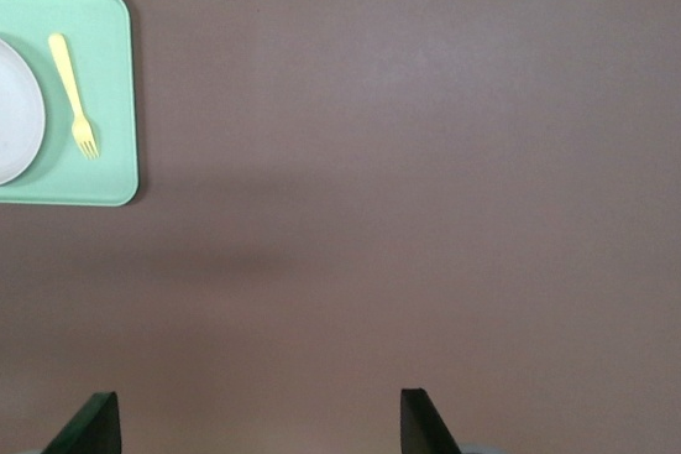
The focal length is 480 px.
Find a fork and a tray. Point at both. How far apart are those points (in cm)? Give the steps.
Fork: at (82, 128), depth ≈ 60.8 cm
Tray: at (93, 16), depth ≈ 57.9 cm
Difference in the image plane ≈ 13.3 cm
Depth difference = 60.8 - 57.9 = 2.9 cm
Distance = sqrt(difference in the image plane^2 + depth difference^2) = sqrt(13.3^2 + 2.9^2) = 13.6 cm
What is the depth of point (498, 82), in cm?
55.8
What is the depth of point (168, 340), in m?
0.676
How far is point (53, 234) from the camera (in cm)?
65.4
